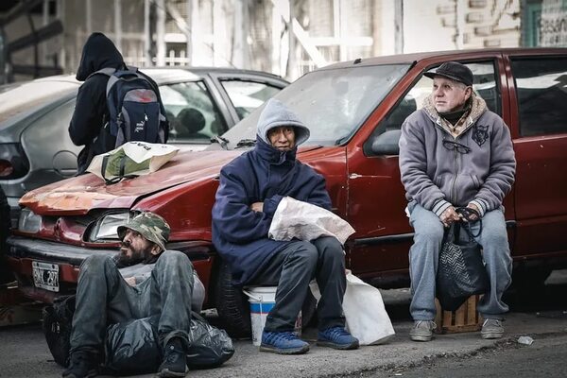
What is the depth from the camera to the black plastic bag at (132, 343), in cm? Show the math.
Edge pixels: (132, 320), (132, 374)
Actual size parallel to the image plane ≈ 27.8 cm
Size in the image = 374 − 320 = 54 px
Focal length ≈ 1940 px
Distance from the camera = focal length × actual size ÷ size in the image = 1940 × 27.8 ÷ 54 = 998.7 cm
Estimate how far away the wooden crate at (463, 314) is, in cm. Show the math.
Edge pixels: (435, 318), (481, 318)
Actual size parallel to the image plane ≈ 28.3 cm
Size in the image = 481 − 435 = 46 px
Distance from the camera = focal length × actual size ÷ size in the image = 1940 × 28.3 ÷ 46 = 1193.5 cm
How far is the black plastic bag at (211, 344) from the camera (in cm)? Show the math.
Edge pixels: (196, 313), (196, 369)
Actual size parallel to the image plane ≈ 29.2 cm
Size in the image = 369 − 313 = 56 px
Distance from the camera = focal length × actual size ÷ size in the image = 1940 × 29.2 ÷ 56 = 1011.6 cm
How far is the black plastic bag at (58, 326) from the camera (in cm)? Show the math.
Edge pixels: (68, 295), (59, 365)
Actual size parallel to the image plane ≈ 37.3 cm
Size in the image = √((68 − 59)² + (365 − 295)²) = 71 px
Distance from the camera = focal length × actual size ÷ size in the image = 1940 × 37.3 ÷ 71 = 1019.2 cm
